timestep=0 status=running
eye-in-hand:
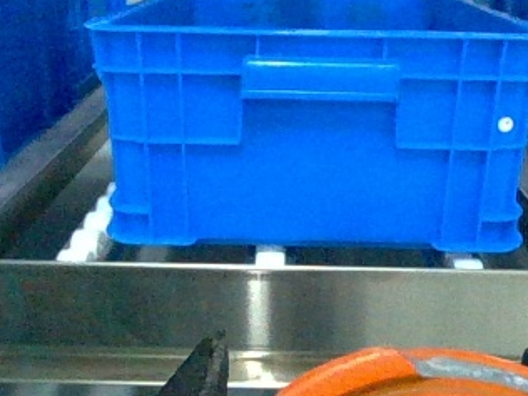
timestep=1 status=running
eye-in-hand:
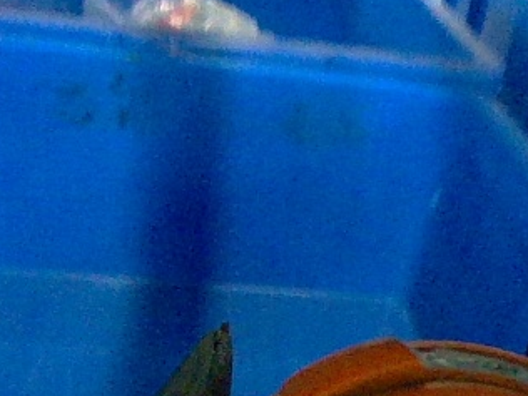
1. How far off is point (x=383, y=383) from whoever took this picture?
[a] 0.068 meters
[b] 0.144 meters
[a]
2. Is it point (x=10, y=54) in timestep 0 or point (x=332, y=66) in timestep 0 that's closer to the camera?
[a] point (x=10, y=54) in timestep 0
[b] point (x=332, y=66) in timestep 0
[b]
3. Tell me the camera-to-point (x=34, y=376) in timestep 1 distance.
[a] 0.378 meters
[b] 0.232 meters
[a]
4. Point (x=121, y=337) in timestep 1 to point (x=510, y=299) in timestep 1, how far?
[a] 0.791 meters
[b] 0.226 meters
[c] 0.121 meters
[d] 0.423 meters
[b]
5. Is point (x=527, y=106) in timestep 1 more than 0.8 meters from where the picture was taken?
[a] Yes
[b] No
[b]
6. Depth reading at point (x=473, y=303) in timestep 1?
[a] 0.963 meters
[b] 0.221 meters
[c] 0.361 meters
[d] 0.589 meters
[c]
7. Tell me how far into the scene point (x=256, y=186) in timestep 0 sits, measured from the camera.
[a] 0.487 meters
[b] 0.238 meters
[a]
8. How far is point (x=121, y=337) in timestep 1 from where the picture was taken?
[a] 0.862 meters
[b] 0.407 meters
[b]
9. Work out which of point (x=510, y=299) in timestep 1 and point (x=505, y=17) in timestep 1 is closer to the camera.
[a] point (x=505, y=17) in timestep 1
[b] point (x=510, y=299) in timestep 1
[b]
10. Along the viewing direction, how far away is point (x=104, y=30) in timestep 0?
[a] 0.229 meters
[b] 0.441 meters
[b]
